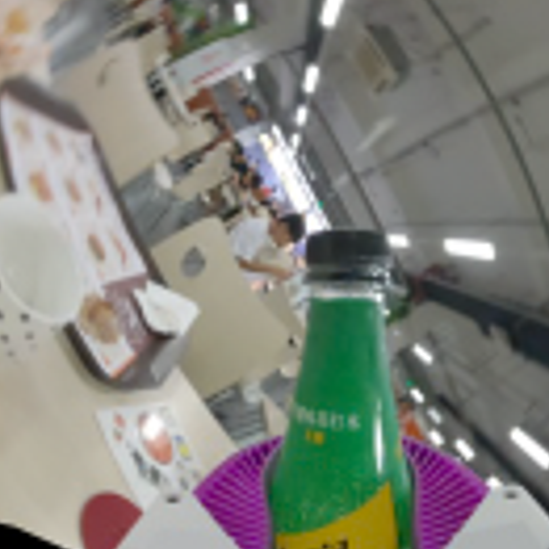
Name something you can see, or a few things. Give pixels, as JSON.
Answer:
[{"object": "green bottle", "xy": [341, 421]}]

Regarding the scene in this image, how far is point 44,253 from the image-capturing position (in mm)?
214

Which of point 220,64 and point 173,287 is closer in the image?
point 173,287

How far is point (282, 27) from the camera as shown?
6.276m

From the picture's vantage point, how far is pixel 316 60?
5377 mm

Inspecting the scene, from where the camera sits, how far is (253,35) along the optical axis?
6.358 m

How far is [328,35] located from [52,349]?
5.680 m

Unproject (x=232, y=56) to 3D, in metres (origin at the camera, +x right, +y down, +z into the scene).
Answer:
(-1.037, -4.375, 6.404)

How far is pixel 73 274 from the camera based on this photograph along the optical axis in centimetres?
22.9

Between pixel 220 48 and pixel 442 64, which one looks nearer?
pixel 442 64

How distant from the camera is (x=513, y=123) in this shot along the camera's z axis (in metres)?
2.953

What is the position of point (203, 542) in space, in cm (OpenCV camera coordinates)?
(-2.0, 6.2, 6.8)

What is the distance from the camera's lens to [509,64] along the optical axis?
255.6cm

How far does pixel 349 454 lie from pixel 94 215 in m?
0.480

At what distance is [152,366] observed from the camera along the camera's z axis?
395 mm

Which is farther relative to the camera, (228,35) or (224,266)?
(228,35)

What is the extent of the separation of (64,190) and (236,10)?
8.039m

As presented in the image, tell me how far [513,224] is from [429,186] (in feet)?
5.863
